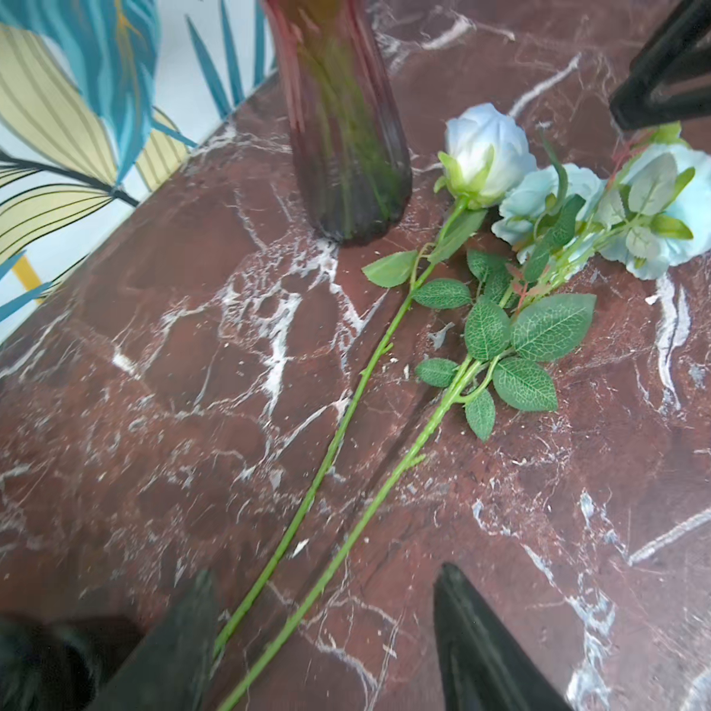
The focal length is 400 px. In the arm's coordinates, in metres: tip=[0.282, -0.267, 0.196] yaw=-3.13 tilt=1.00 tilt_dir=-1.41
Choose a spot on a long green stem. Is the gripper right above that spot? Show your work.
Long green stem: at (470, 366)
Where the gripper would land: (395, 589)
Error right in the image ≈ 0.065 m
Error up in the image ≈ 0.124 m
Image right, in the arm's axes = (cos(yaw), sin(yaw)) = (cos(-3.13), sin(-3.13)) = (-1.000, -0.012)
Image up, in the arm's axes = (-sin(yaw), cos(yaw)) = (0.012, -1.000)
Move = error right * image right + error up * image up = 0.065 * (-1.000, -0.012) + 0.124 * (0.012, -1.000) = (-0.064, -0.125) m
Target = tip + move = (0.282, -0.267) + (-0.064, -0.125) = (0.218, -0.392) m
Distance to move = sqrt((-0.064)^2 + (-0.125)^2) = 0.140 m
Lined up (within 0.02 m)? 0.140 >= 0.02, so no
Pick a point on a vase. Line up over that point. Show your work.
Vase: at (347, 137)
Where the gripper would land: (395, 589)
Error right in the image ≈ -0.001 m
Error up in the image ≈ 0.275 m
Image right, in the arm's axes = (cos(yaw), sin(yaw)) = (cos(-3.13), sin(-3.13)) = (-1.000, -0.012)
Image up, in the arm's axes = (-sin(yaw), cos(yaw)) = (0.012, -1.000)
Move = error right * image right + error up * image up = -0.001 * (-1.000, -0.012) + 0.275 * (0.012, -1.000) = (0.004, -0.275) m
Target = tip + move = (0.282, -0.267) + (0.004, -0.275) = (0.286, -0.542) m
Distance to move = sqrt(0.004^2 + (-0.275)^2) = 0.275 m
Already lined up (within 0.02 m)? 0.275 >= 0.02, so no
